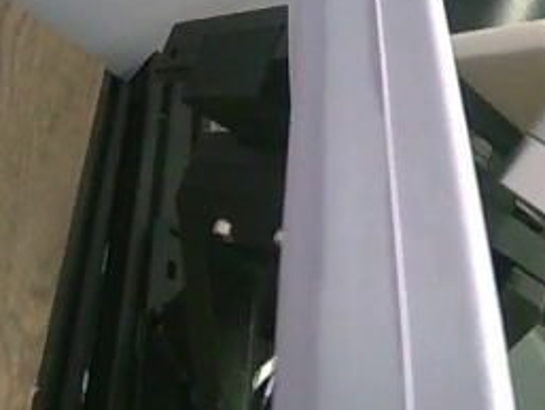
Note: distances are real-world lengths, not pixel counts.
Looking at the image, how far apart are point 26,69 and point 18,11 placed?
0.209 ft

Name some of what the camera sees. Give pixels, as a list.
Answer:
- case (389, 319)

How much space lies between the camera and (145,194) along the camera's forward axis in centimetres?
56.8

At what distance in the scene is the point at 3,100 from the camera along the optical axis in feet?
1.77

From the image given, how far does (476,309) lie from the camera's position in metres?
0.07

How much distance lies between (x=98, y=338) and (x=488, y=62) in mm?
354

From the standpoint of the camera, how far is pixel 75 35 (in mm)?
696

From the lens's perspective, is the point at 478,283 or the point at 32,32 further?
the point at 32,32

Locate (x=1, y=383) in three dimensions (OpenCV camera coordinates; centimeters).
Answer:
(-12.5, 8.3, 40.2)

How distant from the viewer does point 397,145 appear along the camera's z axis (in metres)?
0.09

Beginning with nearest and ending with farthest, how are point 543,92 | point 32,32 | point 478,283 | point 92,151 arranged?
point 478,283
point 543,92
point 92,151
point 32,32

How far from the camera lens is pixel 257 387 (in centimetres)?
18.6

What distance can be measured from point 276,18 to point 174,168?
1.497ft

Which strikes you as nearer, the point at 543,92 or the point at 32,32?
the point at 543,92

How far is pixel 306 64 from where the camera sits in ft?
0.32

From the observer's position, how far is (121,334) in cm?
47.1

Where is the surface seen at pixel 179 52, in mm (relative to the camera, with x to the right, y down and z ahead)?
(-20, -33, 185)

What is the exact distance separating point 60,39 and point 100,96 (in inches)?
2.18
